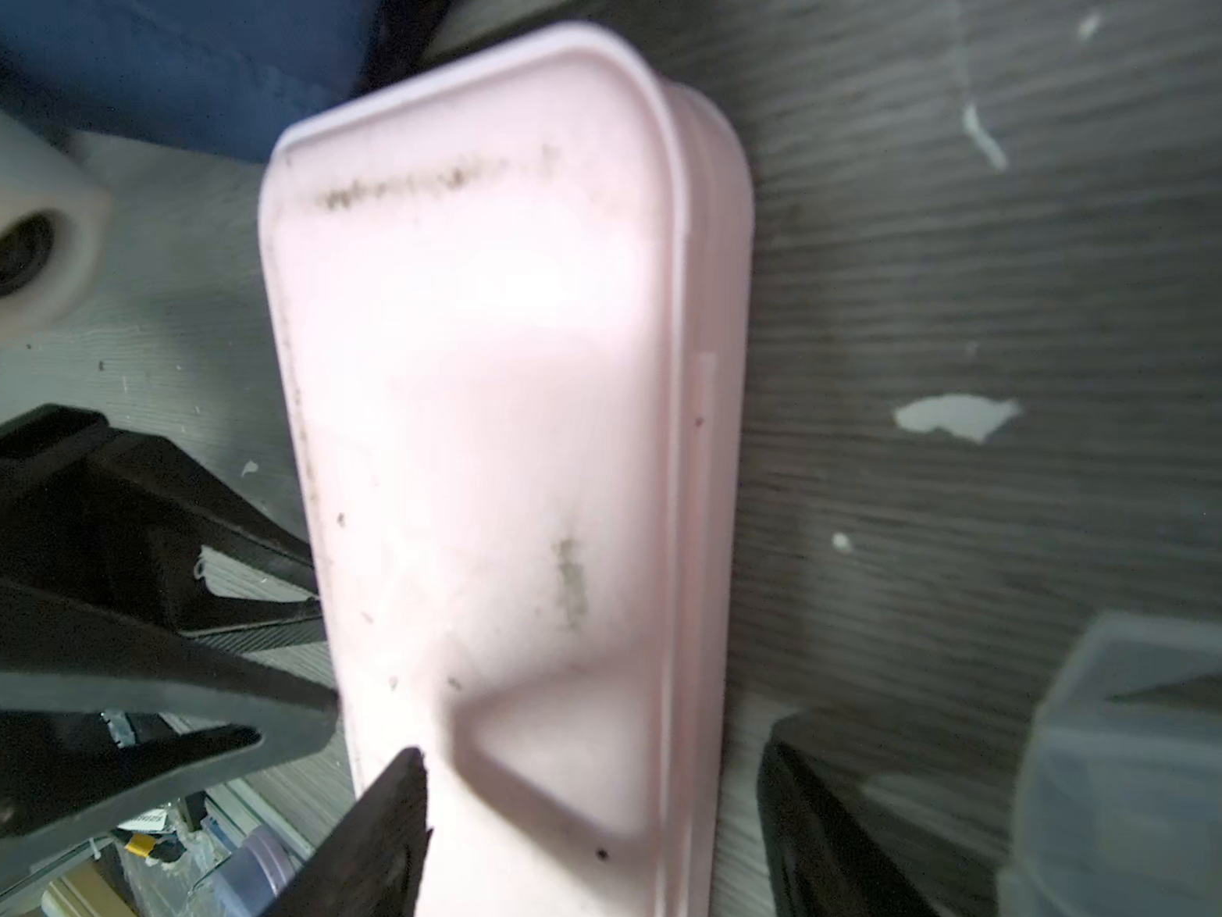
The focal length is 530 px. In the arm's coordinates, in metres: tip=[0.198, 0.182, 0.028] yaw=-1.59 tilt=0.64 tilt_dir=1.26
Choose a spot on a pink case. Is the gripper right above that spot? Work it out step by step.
Pink case: at (508, 216)
Going straight down, the gripper lands at: (613, 771)
Error right in the image ~ -0.010 m
Error up in the image ~ 0.086 m
Image right, in the arm's axes = (cos(yaw), sin(yaw)) = (cos(-1.59), sin(-1.59)) = (-0.019, -1.000)
Image up, in the arm's axes = (-sin(yaw), cos(yaw)) = (1.000, -0.019)
Move = error right * image right + error up * image up = -0.010 * (-0.019, -1.000) + 0.086 * (1.000, -0.019) = (0.086, 0.008) m
Goal = tip + move = (0.198, 0.182) + (0.086, 0.008) = (0.284, 0.190) m
Distance to move = sqrt(0.086**2 + 0.008**2) = 0.086 m
Lined up (within 0.02 m)? 0.086 >= 0.02, so no
